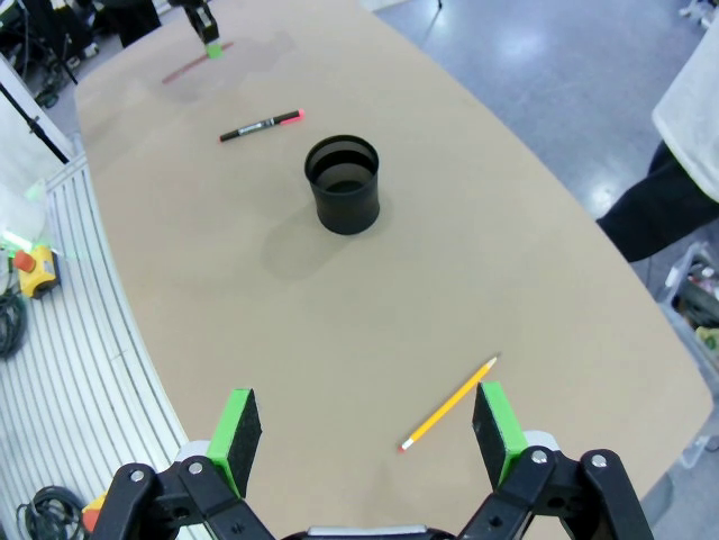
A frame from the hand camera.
Does the point at (264, 152) appear deeper in the image than the point at (357, 207)? True or false? true
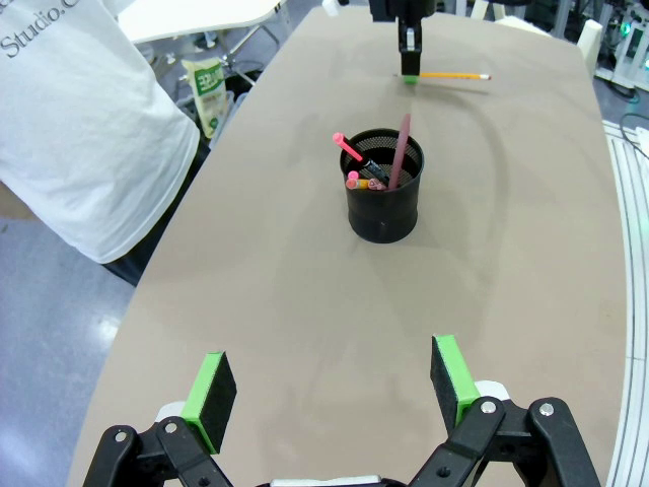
Does the point at (136, 139) appear deeper in the image than the point at (598, 304)? True or false? true
